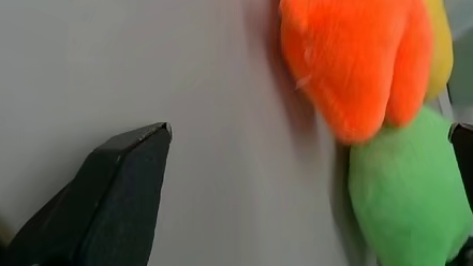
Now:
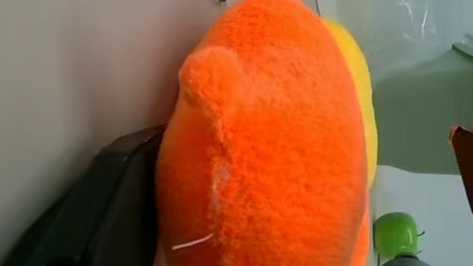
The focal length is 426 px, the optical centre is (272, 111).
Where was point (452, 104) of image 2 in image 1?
out of view
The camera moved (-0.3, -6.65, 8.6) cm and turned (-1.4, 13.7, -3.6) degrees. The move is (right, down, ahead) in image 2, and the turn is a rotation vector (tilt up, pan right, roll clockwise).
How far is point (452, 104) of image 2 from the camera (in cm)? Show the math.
In image 1: out of view, so can't triangulate
Depth ≈ 43.5 cm
